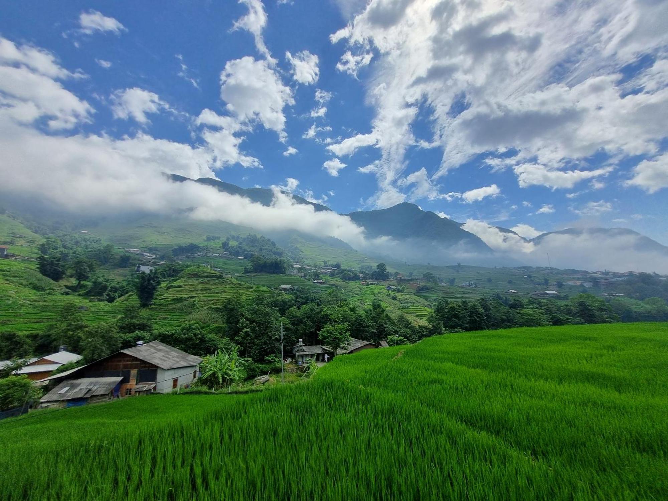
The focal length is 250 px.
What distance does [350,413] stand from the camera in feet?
11.8

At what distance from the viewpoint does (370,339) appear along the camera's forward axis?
54.6m

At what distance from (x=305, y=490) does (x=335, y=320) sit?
170 ft

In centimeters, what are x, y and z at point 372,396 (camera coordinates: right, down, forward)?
(69, 262, 447)

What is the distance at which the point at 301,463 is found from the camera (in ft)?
7.75

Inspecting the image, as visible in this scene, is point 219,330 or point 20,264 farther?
point 20,264

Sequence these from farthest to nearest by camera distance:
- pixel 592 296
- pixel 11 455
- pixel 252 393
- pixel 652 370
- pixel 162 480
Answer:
pixel 592 296 > pixel 652 370 > pixel 252 393 > pixel 11 455 > pixel 162 480

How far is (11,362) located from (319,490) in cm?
4752

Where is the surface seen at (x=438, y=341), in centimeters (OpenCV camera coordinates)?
(581, 505, 1386)

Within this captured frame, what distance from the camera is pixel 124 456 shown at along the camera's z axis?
265cm

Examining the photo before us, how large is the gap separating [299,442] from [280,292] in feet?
255

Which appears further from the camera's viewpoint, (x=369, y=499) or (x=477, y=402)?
(x=477, y=402)

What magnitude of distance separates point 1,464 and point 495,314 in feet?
226

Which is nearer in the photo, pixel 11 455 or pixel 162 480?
pixel 162 480

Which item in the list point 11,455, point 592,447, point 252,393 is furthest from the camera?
point 252,393

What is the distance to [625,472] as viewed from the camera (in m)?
2.17

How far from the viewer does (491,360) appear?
8.11 meters

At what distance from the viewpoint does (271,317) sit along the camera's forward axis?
46219mm

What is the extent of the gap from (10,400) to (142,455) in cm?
3049

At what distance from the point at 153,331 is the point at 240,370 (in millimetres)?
19498

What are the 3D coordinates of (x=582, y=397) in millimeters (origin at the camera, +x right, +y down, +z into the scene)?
(4450, 2633, 4457)

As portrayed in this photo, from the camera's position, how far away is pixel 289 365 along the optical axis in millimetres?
43312

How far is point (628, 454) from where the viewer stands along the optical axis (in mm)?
2543
